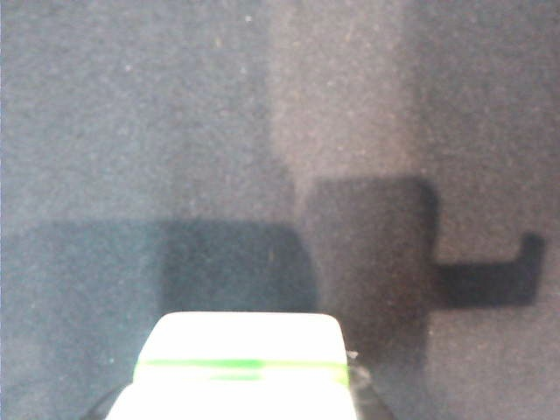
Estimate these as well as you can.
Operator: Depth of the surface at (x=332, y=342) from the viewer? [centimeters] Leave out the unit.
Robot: 8.1
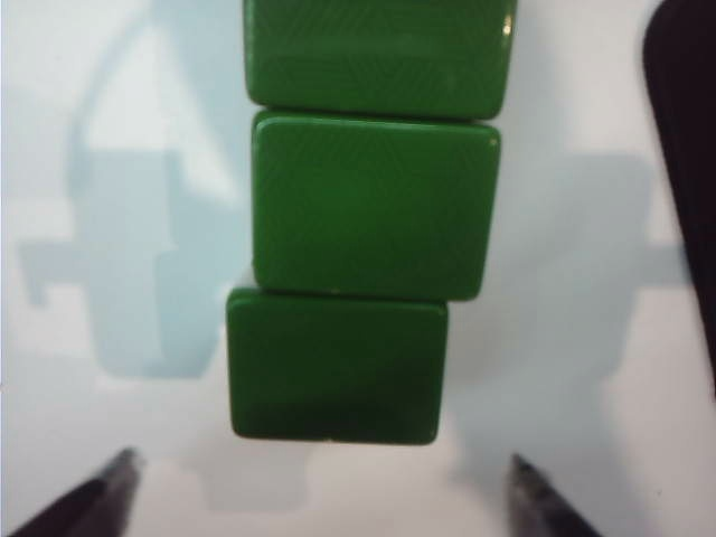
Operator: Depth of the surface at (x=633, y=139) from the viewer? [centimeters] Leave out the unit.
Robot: 13.1
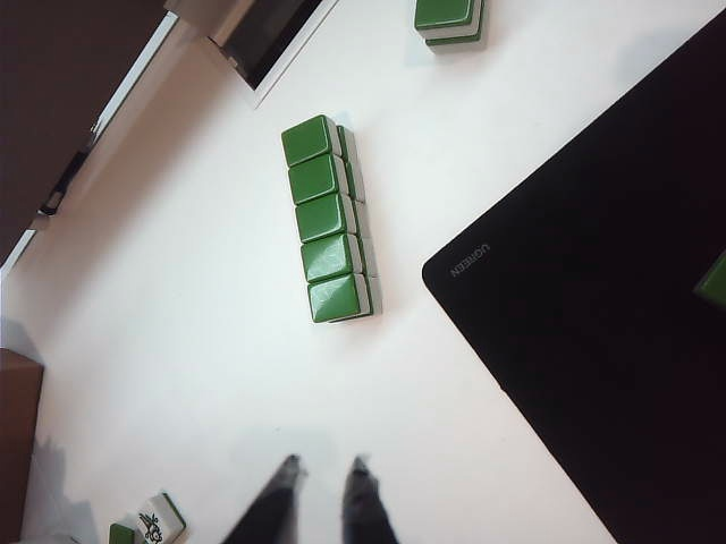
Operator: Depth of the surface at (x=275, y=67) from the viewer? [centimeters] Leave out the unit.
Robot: 49.5
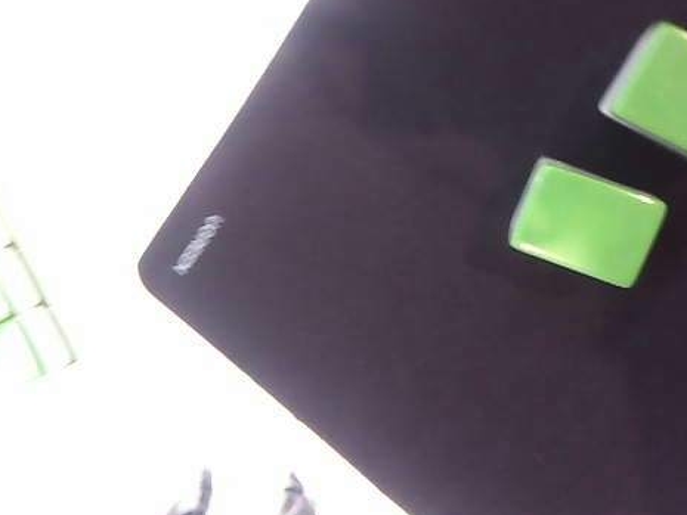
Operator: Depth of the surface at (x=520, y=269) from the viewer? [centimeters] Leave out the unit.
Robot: 29.4
